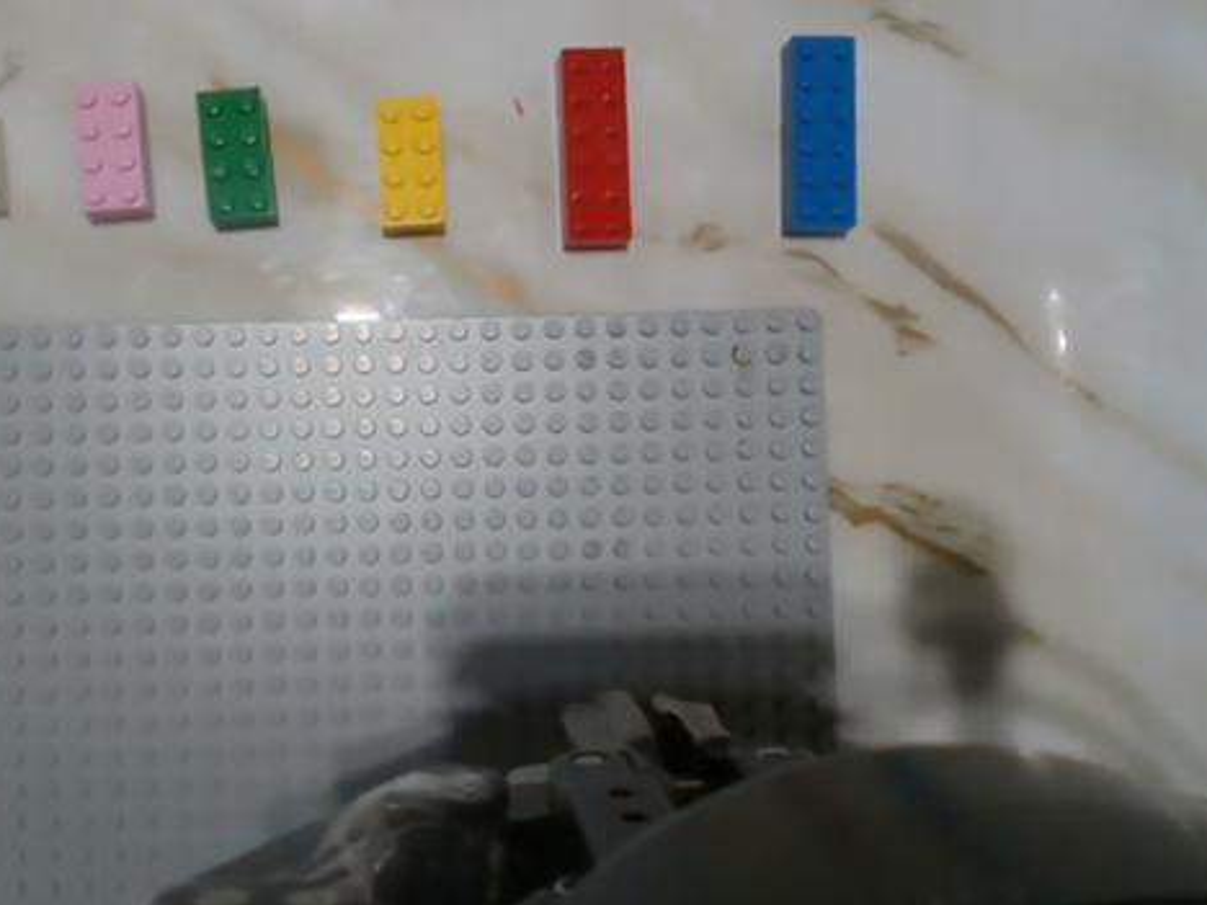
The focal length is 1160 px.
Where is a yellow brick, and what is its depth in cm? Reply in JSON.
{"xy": [406, 114], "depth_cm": 28.8}
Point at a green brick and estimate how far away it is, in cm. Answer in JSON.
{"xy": [241, 181], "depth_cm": 28.7}
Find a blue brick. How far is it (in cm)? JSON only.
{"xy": [818, 55], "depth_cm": 29.0}
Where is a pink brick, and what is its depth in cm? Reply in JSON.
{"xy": [107, 104], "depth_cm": 28.7}
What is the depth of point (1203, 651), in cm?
29.5
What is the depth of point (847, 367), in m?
0.296
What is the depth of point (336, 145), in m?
0.296
